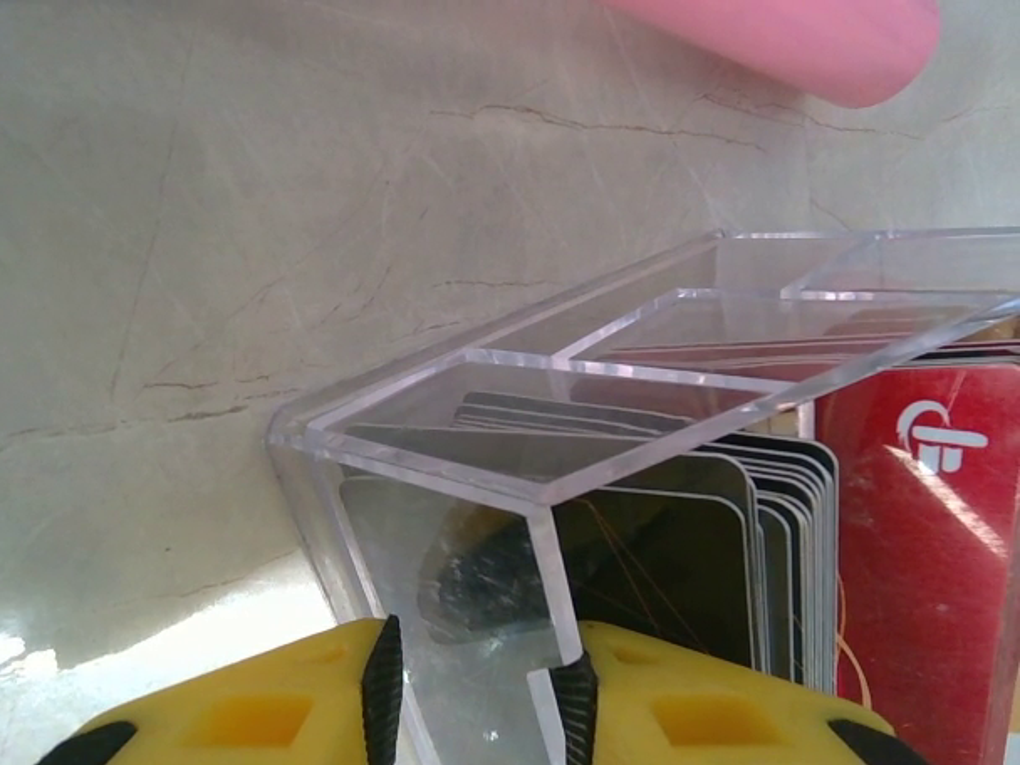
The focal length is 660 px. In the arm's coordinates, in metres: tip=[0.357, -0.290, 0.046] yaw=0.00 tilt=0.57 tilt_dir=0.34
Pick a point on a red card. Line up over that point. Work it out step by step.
Red card: at (925, 437)
Where the gripper would land: (479, 653)
Gap right in the picture ≈ 0.045 m
Gap up in the picture ≈ 0.033 m
Picture right, in the arm's axes = (cos(yaw), sin(yaw)) = (cos(0.00), sin(0.00)) = (1.000, 0.000)
Picture up, in the arm's axes = (-sin(yaw), cos(yaw)) = (0.000, 1.000)
Move = gap right × picture right + gap up × picture up = 0.045 × (1.000, 0.000) + 0.033 × (0.000, 1.000) = (0.045, 0.033) m
Goal = tip + move = (0.357, -0.290) + (0.045, 0.033) = (0.402, -0.257) m
Distance to move = √(0.045² + 0.033²) = 0.056 m
Lined up to begin with (within 0.02 m)? 0.056 ≥ 0.02, so no
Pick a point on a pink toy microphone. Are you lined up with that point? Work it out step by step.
Pink toy microphone: at (846, 51)
Where the gripper would land: (479, 653)
Gap right in the picture ≈ 0.073 m
Gap up in the picture ≈ 0.086 m
Picture right, in the arm's axes = (cos(yaw), sin(yaw)) = (cos(0.00), sin(0.00)) = (1.000, 0.000)
Picture up, in the arm's axes = (-sin(yaw), cos(yaw)) = (0.000, 1.000)
Move = gap right × picture right + gap up × picture up = 0.073 × (1.000, 0.000) + 0.086 × (0.000, 1.000) = (0.073, 0.086) m
Goal = tip + move = (0.357, -0.290) + (0.073, 0.086) = (0.430, -0.204) m
Distance to move = √(0.073² + 0.086²) = 0.113 m
Lined up (within 0.02 m)? 0.113 ≥ 0.02, so no
